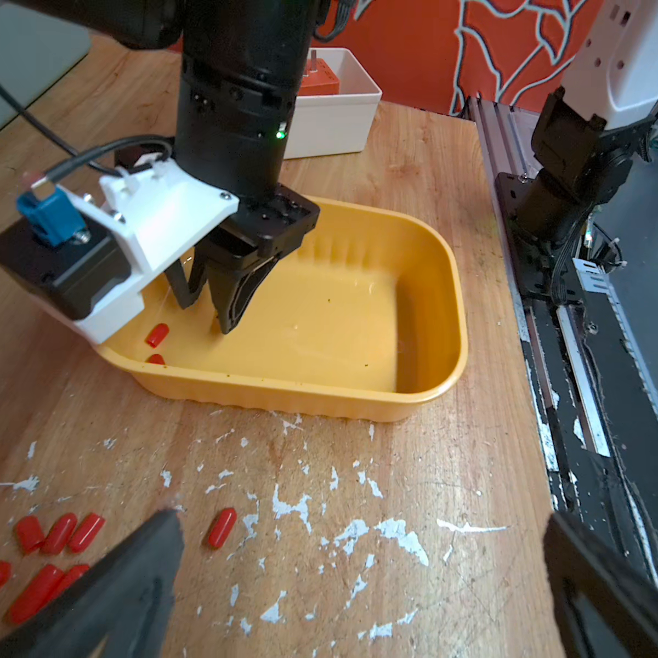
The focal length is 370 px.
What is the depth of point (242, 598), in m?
0.208
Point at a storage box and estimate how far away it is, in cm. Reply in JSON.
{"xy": [331, 124], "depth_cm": 42.9}
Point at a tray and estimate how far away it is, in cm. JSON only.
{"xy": [349, 339], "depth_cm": 31.5}
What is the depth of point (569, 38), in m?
0.573
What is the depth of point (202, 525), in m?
0.224
